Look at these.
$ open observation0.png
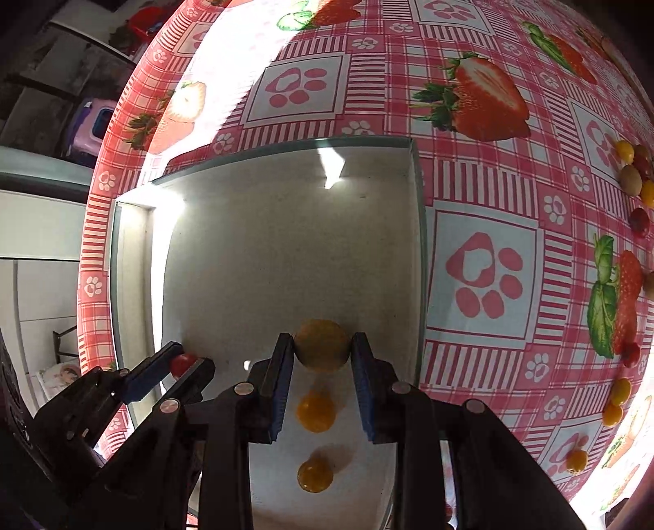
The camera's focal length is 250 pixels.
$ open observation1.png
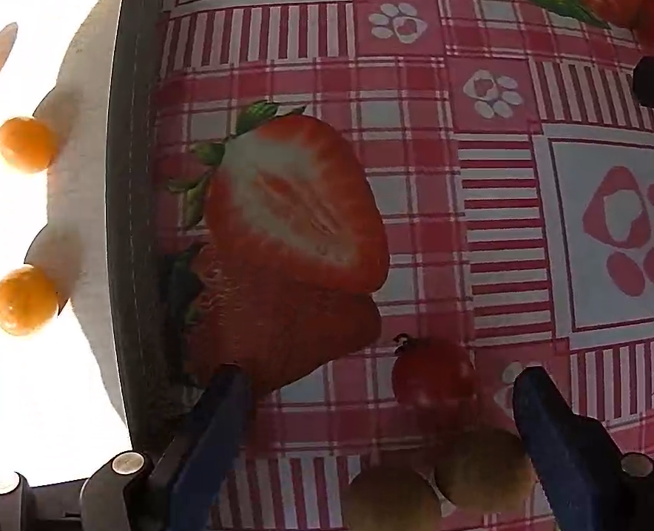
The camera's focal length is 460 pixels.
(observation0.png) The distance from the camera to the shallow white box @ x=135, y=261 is 16.7 cm.
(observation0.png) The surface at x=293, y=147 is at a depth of 10.5 cm.
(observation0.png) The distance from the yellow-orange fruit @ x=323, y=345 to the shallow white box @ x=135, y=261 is 17.0 cm.
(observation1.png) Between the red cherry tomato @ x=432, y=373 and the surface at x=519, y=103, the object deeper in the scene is the surface at x=519, y=103.
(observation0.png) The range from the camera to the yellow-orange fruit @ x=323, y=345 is 11.1 cm.
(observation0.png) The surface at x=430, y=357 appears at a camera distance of 12.0 cm.
